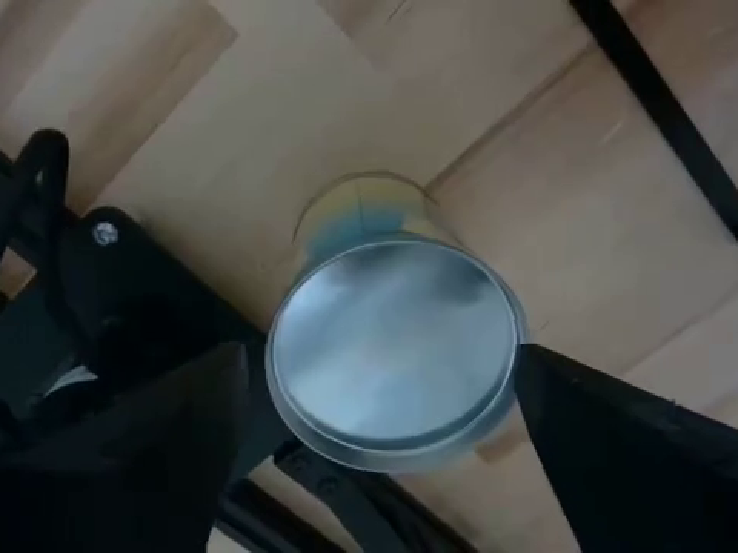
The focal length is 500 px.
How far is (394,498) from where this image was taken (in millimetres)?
256

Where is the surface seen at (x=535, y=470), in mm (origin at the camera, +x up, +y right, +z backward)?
(-107, 92, -277)

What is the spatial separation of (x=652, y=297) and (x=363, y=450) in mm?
174

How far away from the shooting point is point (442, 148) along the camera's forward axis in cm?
20.9

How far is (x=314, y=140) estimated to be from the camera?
204 millimetres

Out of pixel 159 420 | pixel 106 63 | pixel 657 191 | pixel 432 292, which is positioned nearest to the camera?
pixel 159 420

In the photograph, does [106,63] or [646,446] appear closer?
[646,446]

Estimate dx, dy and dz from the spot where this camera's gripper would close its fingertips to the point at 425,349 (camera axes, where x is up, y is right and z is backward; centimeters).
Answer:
(0.0, 1.1, -2.7)

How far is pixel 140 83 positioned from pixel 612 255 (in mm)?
216

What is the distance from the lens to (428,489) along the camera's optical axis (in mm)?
275

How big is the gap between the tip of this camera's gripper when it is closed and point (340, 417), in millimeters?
39

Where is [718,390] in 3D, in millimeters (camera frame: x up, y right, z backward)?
(-60, 183, -268)

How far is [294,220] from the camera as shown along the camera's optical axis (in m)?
0.214

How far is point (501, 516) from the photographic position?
0.288m

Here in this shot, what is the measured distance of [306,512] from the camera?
27.5cm

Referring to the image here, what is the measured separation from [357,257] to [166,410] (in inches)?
2.61

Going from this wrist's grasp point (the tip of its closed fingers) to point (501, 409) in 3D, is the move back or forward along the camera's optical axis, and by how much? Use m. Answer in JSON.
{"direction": "forward", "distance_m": 0.030}

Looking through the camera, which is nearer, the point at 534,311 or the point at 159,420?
the point at 159,420

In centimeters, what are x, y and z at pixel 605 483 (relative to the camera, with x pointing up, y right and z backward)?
(-3.2, 3.7, -7.9)

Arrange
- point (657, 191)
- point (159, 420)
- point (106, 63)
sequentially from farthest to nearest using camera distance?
point (657, 191) → point (106, 63) → point (159, 420)

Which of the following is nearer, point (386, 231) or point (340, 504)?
point (386, 231)

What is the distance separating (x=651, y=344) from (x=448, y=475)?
124 mm

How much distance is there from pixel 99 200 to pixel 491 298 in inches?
6.63

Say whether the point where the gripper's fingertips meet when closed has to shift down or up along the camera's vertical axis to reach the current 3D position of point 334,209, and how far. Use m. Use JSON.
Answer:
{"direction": "up", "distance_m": 0.044}

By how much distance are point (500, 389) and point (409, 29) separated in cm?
13.8

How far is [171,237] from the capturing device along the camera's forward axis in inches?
8.39

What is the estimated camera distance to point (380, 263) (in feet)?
0.413
